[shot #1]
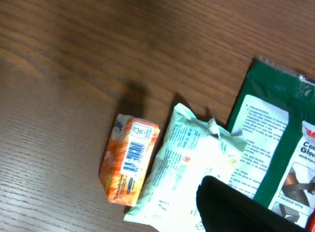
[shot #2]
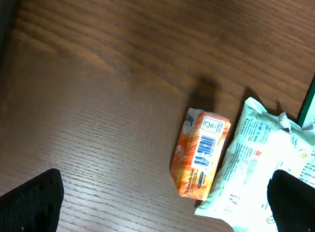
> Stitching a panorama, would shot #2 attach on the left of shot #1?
yes
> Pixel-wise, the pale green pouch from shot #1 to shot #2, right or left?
right
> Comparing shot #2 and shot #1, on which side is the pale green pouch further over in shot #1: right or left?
left
